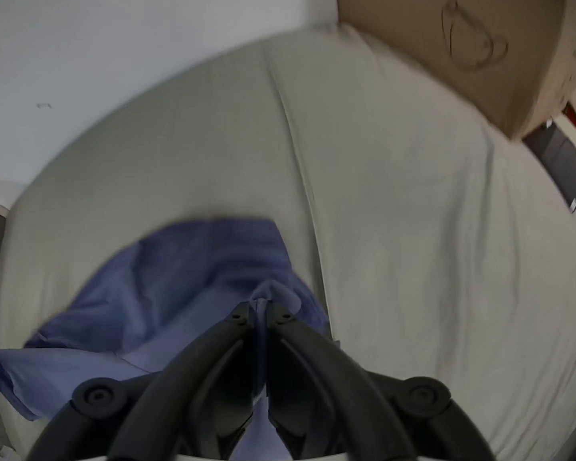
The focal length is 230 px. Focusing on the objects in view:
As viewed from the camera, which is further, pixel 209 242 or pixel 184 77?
pixel 184 77

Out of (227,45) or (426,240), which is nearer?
(426,240)

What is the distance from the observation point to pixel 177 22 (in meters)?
0.346

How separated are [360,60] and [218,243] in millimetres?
418

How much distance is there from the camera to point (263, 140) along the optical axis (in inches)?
11.20

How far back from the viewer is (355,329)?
183mm

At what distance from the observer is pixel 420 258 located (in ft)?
0.652

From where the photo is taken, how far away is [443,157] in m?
0.238

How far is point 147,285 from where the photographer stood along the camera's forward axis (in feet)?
0.749

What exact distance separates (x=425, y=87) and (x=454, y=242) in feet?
0.925

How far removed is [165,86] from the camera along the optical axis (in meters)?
0.421

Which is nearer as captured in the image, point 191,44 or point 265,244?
point 265,244

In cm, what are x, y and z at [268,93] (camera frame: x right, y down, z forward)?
(-2.7, -22.6, 33.0)

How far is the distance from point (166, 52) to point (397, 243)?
2.145ft

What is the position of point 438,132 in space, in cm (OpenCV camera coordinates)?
(21.5, -12.9, 25.5)

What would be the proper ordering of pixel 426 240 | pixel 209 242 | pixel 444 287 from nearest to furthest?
pixel 444 287, pixel 426 240, pixel 209 242

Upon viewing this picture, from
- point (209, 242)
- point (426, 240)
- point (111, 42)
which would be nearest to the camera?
point (426, 240)

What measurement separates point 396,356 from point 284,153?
0.252m

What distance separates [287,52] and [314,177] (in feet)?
1.151

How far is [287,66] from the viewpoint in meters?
0.362

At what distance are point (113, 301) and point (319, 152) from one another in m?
0.323

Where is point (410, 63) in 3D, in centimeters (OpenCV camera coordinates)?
(26.2, -32.4, 33.2)

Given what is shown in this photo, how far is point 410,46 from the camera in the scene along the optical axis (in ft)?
1.093
